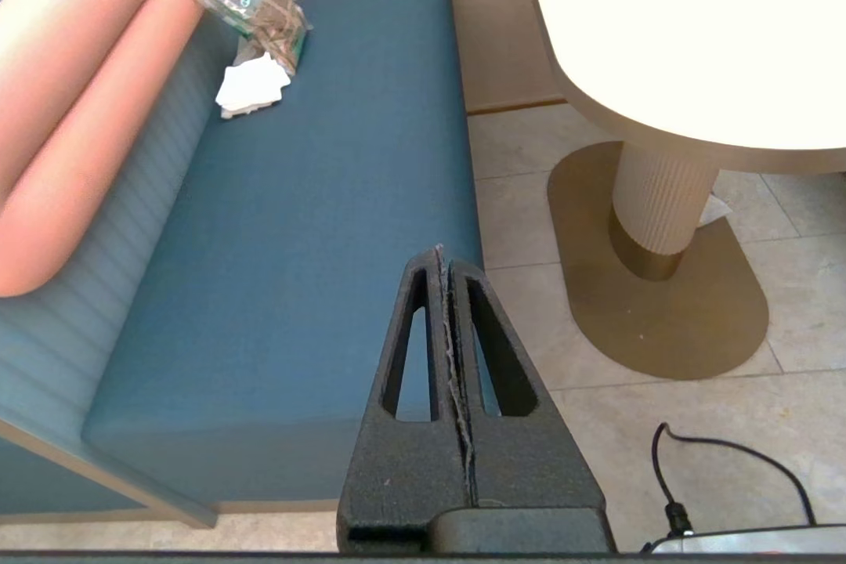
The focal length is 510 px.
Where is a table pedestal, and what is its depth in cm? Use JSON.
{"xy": [669, 306], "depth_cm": 107.7}
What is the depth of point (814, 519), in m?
0.815
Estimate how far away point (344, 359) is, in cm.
65.5
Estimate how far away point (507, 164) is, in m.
1.423
